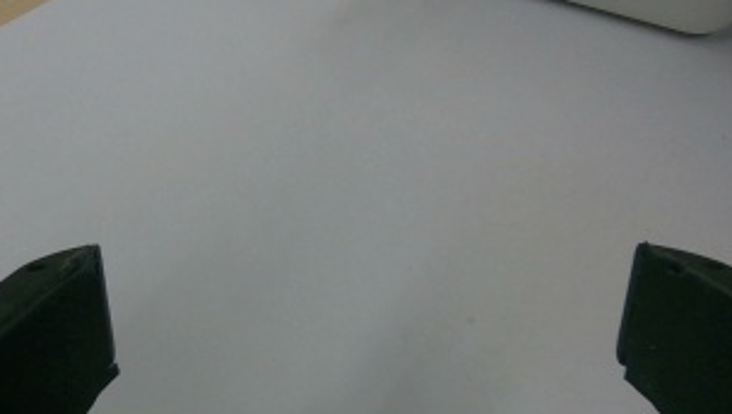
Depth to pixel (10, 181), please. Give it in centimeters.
About 24.6 cm
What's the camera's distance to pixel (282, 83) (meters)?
About 0.295 m
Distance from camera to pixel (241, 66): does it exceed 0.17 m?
Yes
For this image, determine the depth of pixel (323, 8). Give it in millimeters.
About 346 mm
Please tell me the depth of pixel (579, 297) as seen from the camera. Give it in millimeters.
About 207 mm
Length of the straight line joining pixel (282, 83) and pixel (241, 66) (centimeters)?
About 3.1 cm
